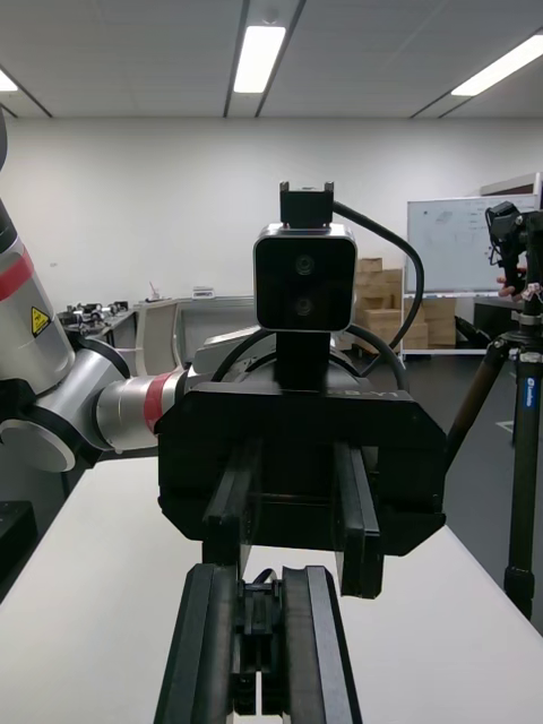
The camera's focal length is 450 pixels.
Input: Tell me the distance from the viewpoint to the spot at pixel <316, 404>.
a: 82 millimetres
b: 176 millimetres
Output: b
Input: Say the depth of the spot at pixel <307, 679>.
a: 42 millimetres
b: 74 millimetres
Output: b
Input: Range to the spot at pixel <131, 430>?
a: 223 millimetres
b: 68 millimetres
c: 405 millimetres
d: 123 millimetres
Output: c
